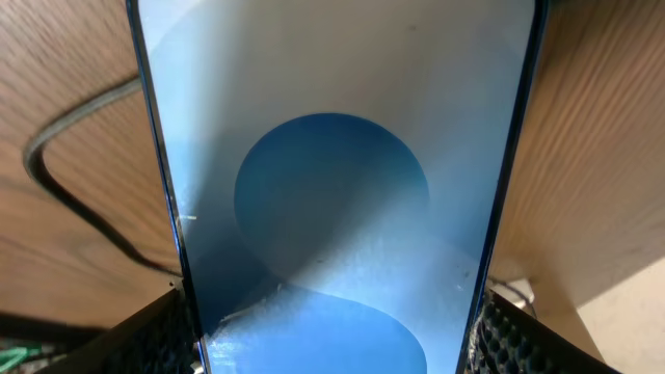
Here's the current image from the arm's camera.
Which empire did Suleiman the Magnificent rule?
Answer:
The Ottoman Empire
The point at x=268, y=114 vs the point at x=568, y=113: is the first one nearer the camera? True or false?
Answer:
true
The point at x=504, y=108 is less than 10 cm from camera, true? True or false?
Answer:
true
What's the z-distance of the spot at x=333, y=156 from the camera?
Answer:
6.8 cm or so.
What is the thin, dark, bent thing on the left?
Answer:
A cable or cord
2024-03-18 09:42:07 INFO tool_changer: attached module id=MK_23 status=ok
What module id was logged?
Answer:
The logged module id was MK_23.
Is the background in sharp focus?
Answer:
No, it's blurry
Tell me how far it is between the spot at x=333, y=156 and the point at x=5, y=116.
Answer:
It comes to 14.7 cm.
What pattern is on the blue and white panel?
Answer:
It has large, rounded blue shapes on a pale background.
